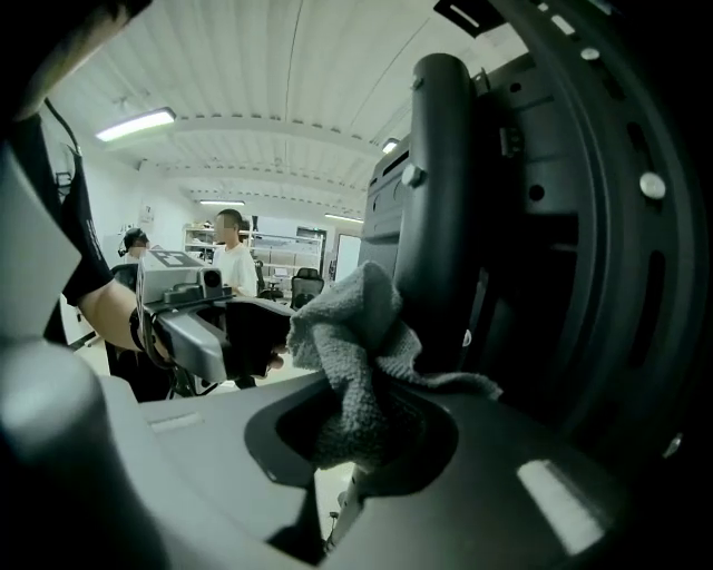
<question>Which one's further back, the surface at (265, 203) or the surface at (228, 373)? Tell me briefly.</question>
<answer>That would be the surface at (265, 203).</answer>
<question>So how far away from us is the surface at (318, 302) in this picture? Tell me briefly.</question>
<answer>It's roughly 10.3 centimetres from the lens.</answer>
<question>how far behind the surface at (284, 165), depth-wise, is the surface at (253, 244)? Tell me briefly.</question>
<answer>Just about 180.6 centimetres.</answer>
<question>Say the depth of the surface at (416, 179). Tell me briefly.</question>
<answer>That's 7.7 centimetres.</answer>
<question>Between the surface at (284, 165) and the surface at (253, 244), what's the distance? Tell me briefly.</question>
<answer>approx 264.4 centimetres</answer>
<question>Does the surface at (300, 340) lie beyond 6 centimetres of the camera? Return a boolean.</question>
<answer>True</answer>
